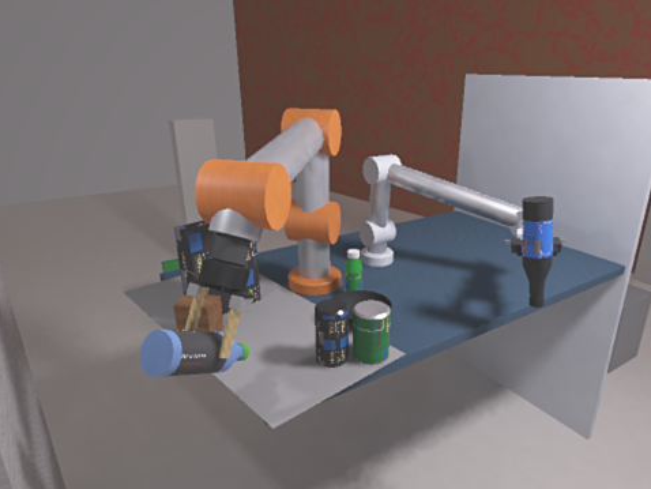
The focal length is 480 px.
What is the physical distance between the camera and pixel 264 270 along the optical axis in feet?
4.621

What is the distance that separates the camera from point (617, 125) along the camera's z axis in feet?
4.384

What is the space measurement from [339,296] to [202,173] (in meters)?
0.503

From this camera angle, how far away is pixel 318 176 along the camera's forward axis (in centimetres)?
116.9

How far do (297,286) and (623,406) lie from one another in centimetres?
143.2

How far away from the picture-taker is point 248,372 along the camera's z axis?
3.065ft

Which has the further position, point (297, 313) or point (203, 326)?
point (297, 313)

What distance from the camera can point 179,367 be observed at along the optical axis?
0.698 meters

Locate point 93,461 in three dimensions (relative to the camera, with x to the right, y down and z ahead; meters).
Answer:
(-0.762, 0.716, 1.632)

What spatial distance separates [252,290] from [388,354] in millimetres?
403

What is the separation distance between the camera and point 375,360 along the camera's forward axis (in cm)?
93.4

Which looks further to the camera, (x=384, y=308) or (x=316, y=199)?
(x=316, y=199)

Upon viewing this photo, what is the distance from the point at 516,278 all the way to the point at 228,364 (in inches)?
34.75

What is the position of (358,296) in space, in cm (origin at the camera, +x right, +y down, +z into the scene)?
(8.2, 12.7, 116.6)

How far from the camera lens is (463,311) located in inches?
44.99

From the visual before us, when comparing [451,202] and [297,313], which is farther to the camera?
[451,202]

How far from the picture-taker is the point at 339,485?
1.480 m
